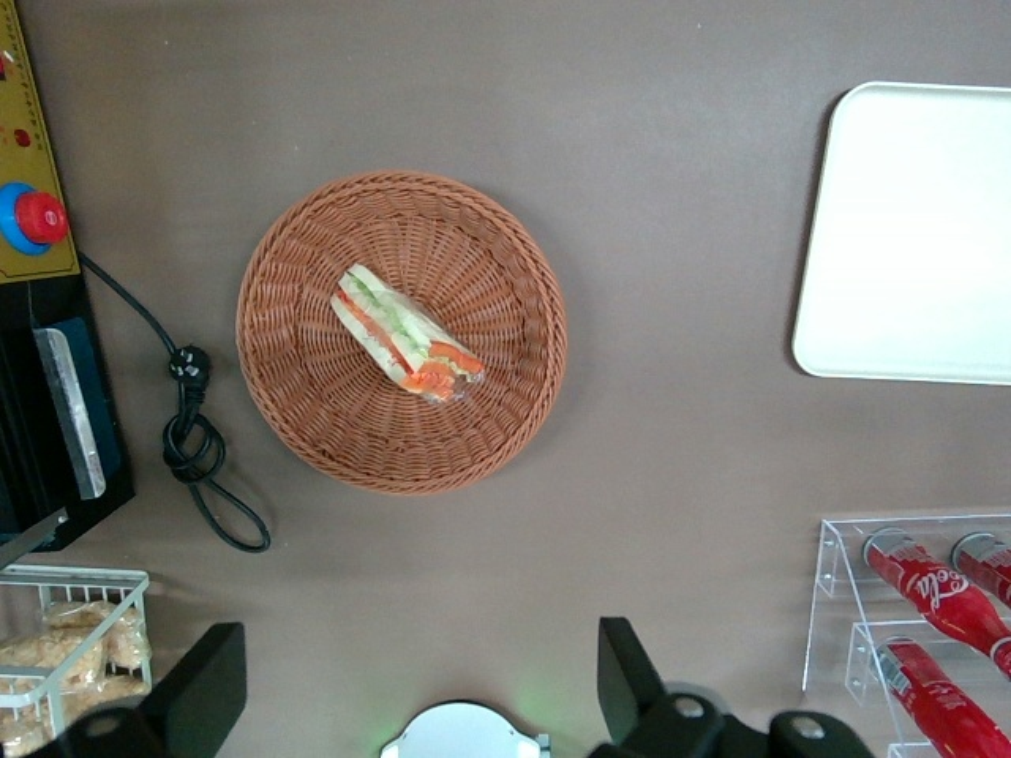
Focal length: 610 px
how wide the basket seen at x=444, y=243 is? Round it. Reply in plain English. The basket seen at x=444, y=243: about 29 centimeters.
